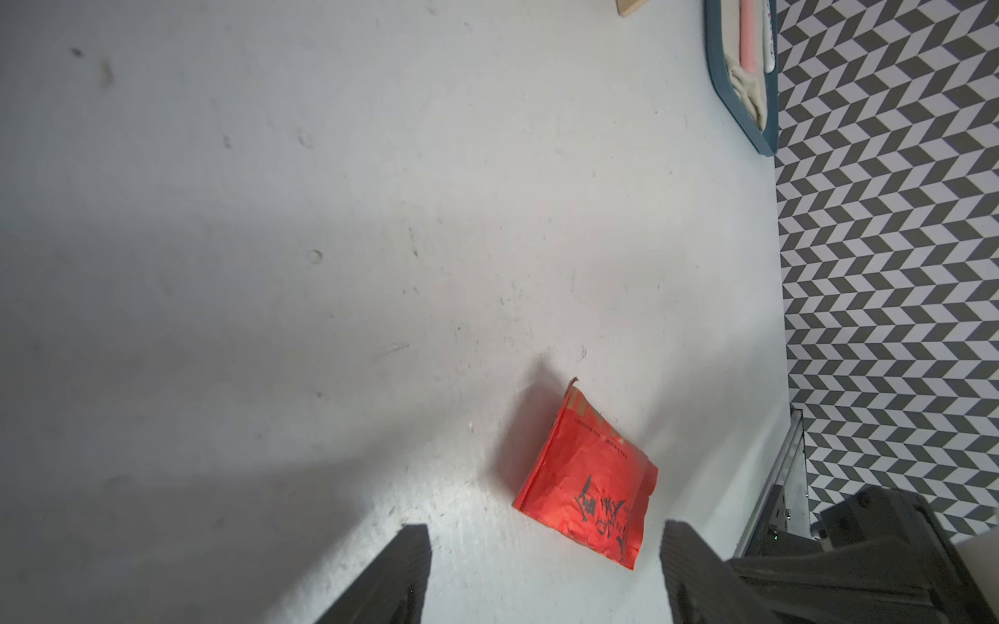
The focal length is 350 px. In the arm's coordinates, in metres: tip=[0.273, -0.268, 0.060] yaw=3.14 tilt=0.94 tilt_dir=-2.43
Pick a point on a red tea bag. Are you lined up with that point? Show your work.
Red tea bag: pixel (588, 488)
Going straight down, the gripper lands at: (444, 493)
Gap right in the picture: about 0.059 m
Gap up in the picture: about -0.007 m
Picture right, in the arm's axes = (cos(yaw), sin(yaw)) = (cos(3.14), sin(3.14)) = (-1.000, 0.002)
Picture up, in the arm's axes = (-sin(yaw), cos(yaw)) = (-0.002, -1.000)
Move = gap right * picture right + gap up * picture up = 0.059 * (-1.000, 0.002) + (-0.007) * (-0.002, -1.000) = (-0.059, 0.007) m
Target = tip + move = (0.273, -0.268) + (-0.059, 0.007) = (0.214, -0.261) m
Length of the move = sqrt((-0.059)^2 + 0.007^2) = 0.059 m
Lined up (within 0.02 m)? 0.059 >= 0.02, so no
